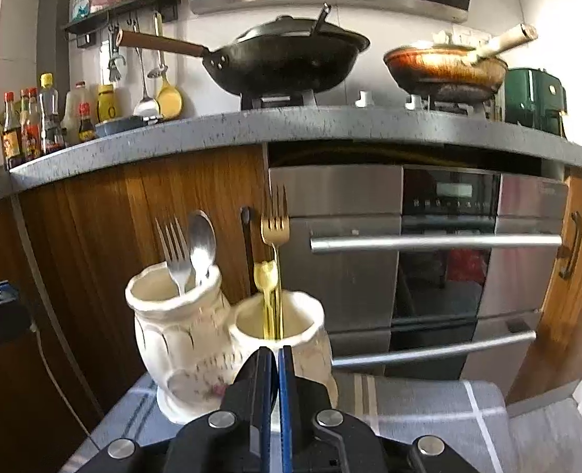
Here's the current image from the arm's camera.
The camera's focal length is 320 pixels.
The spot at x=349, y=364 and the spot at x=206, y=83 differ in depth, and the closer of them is the spot at x=349, y=364.
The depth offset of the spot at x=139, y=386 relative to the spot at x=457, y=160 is -17.3cm.
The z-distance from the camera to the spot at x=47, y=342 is 49.9cm.
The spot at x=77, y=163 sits 40.6cm from the camera.
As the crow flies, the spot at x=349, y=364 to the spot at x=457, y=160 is 41.0cm.
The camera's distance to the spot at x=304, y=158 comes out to 47.8cm.
